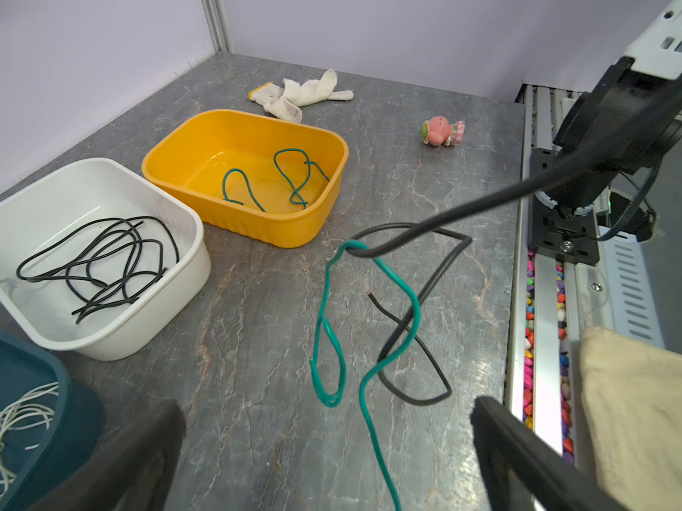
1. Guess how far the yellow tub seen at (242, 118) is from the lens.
41.3 centimeters
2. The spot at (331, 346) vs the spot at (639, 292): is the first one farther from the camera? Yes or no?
no
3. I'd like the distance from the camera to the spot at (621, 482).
22.4 centimeters
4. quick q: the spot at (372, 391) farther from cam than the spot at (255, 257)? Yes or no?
no
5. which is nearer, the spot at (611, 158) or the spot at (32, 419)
the spot at (32, 419)
